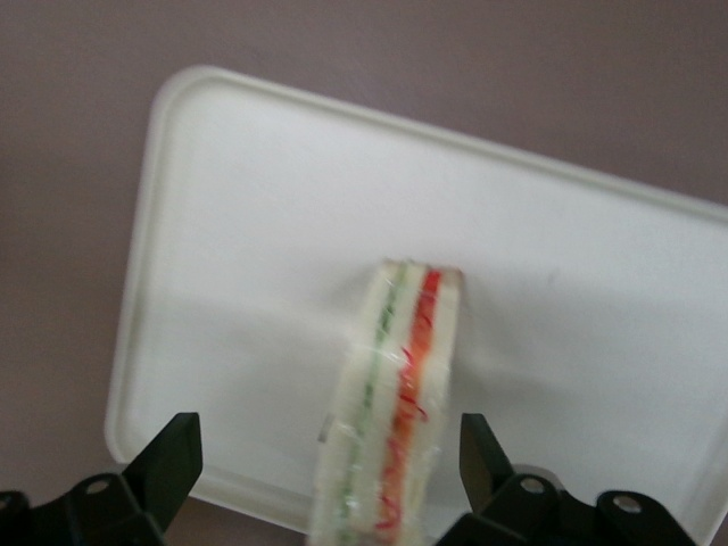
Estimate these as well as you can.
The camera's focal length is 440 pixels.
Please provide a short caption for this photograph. Wrapped sandwich on a white tray
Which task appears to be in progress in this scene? Picking up or placing food
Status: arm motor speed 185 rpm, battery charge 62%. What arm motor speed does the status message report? 185 rpm
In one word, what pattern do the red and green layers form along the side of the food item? Stripes
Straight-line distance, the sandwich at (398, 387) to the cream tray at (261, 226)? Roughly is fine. 13 cm
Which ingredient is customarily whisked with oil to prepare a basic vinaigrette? Vinegar
